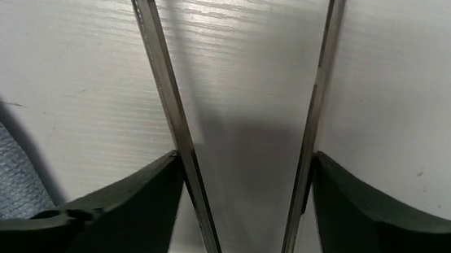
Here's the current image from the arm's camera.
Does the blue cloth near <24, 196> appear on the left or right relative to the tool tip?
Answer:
Left for the blue cloth near <24, 196>.
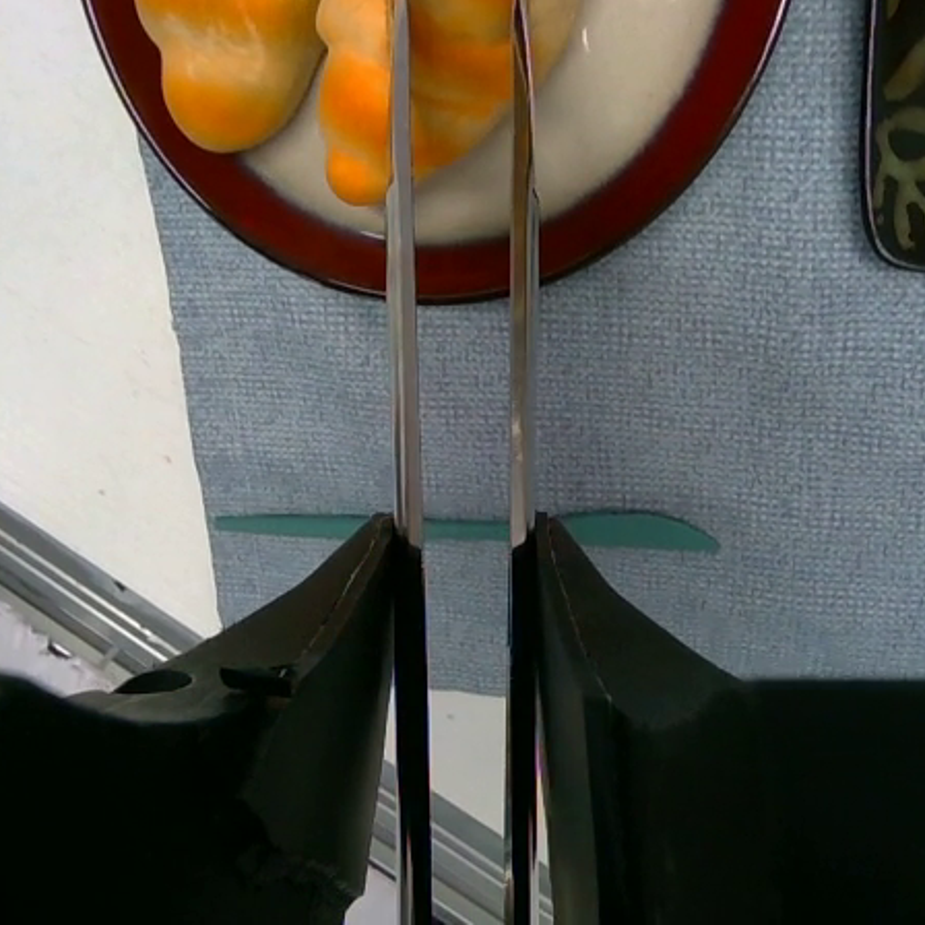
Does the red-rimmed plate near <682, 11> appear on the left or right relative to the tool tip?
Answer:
Right for the red-rimmed plate near <682, 11>.
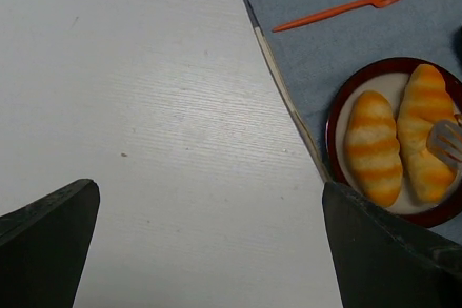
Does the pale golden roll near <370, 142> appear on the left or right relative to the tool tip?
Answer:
Right for the pale golden roll near <370, 142>.
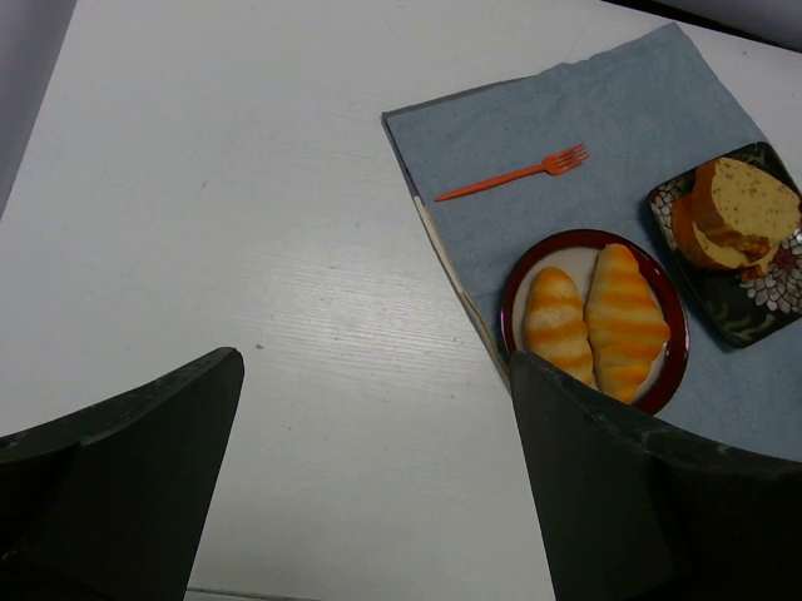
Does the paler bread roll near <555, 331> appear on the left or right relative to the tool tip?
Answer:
Right for the paler bread roll near <555, 331>.
